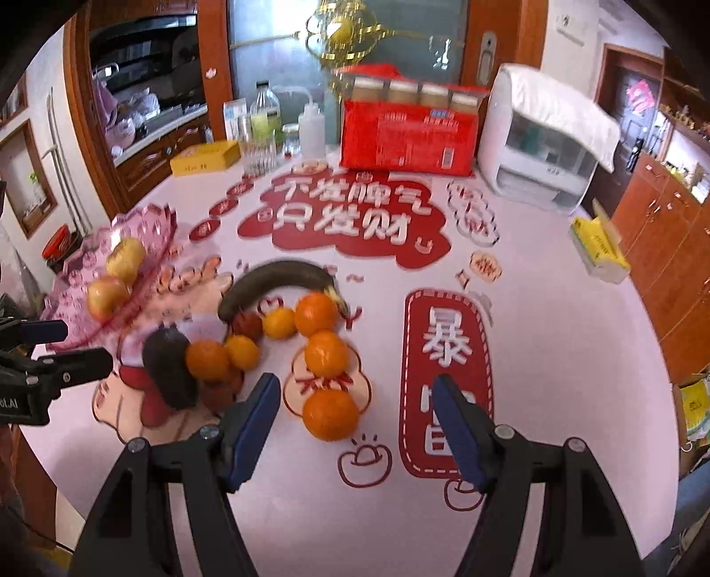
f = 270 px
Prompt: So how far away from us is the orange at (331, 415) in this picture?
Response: approx. 19.2 cm

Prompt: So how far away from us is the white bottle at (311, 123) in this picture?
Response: approx. 49.8 cm

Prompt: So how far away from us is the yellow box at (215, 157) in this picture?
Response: approx. 51.3 cm

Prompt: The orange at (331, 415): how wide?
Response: approx. 4.4 cm

